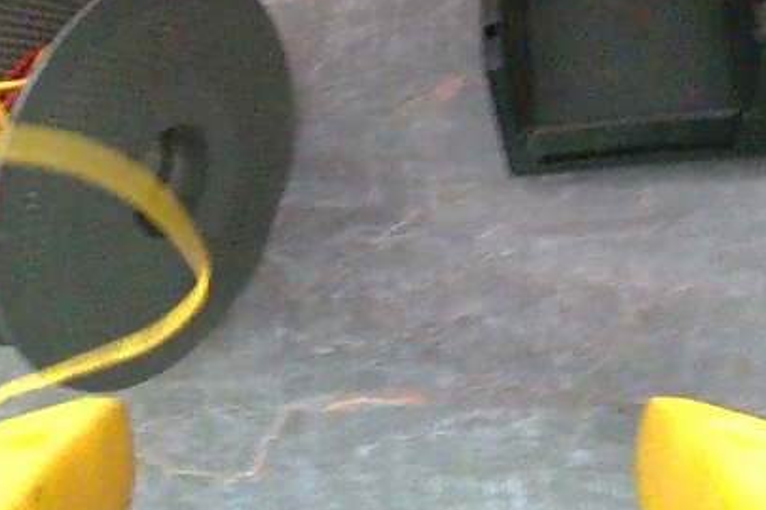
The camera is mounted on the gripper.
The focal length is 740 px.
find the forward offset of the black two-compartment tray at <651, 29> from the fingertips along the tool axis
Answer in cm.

Around 30.5 centimeters

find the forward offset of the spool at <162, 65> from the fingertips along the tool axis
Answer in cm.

Around 23.2 centimeters

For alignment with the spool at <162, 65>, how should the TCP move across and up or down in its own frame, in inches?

Left: 3.7 inches, down: 1.2 inches

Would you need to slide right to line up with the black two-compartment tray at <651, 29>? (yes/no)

Yes

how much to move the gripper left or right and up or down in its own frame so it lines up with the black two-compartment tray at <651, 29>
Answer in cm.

Right: 13.9 centimeters, down: 3.7 centimeters

